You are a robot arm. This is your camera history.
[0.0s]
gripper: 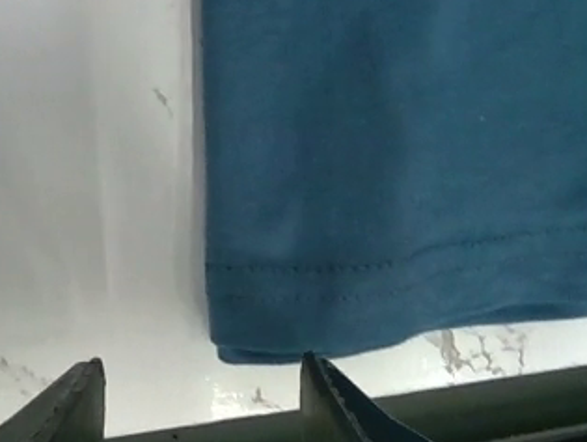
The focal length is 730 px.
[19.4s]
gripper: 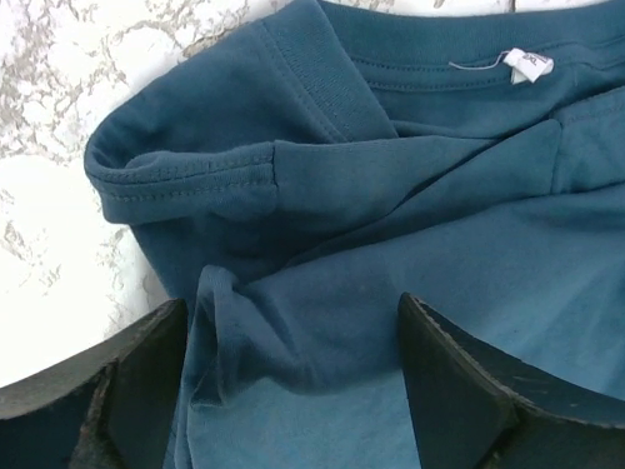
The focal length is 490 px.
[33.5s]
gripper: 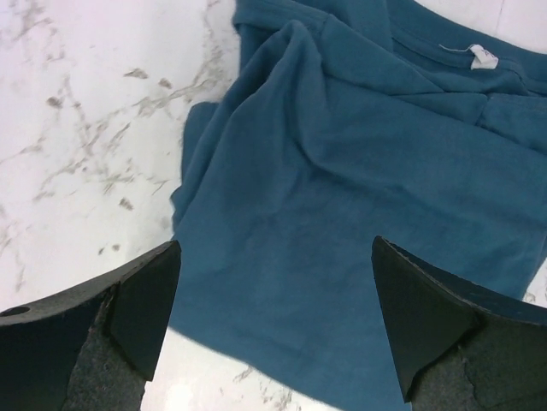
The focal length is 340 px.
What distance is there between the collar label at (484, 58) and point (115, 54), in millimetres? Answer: About 243 millimetres.
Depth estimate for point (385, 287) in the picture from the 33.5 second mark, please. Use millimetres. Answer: About 132 millimetres.
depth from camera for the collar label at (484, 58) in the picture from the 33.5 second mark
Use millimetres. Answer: About 208 millimetres.
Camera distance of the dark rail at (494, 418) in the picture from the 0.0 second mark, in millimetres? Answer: About 212 millimetres.
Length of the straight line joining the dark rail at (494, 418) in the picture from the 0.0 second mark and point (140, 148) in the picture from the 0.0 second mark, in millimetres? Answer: About 130 millimetres.
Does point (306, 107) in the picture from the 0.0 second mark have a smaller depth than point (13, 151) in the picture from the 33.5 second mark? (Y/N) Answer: Y.
